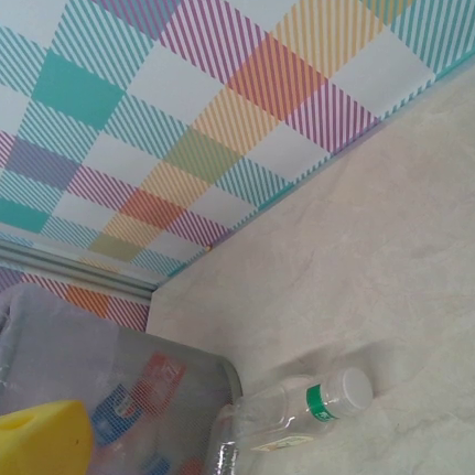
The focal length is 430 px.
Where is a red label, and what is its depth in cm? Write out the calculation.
Position in the image: (161, 377)
Endpoints: (144, 408), (170, 358)
Size in the image = √((170 - 144)² + (408 - 358)²) = 56 px
Actual size ≈ 6.7 cm
Distance = focal length · actual size / size in the image = 430 · 6.7 / 56 = 51.4 cm
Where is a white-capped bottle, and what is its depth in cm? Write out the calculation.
Position in the image: (298, 410)
Endpoints: (291, 377), (311, 438)
Size in the image = √((311 - 291)² + (438 - 377)²) = 64 px
Actual size ≈ 6.3 cm
Distance = focal length · actual size / size in the image = 430 · 6.3 / 64 = 42.3 cm
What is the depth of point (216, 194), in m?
0.70
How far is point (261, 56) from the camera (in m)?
0.48
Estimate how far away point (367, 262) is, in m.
0.47
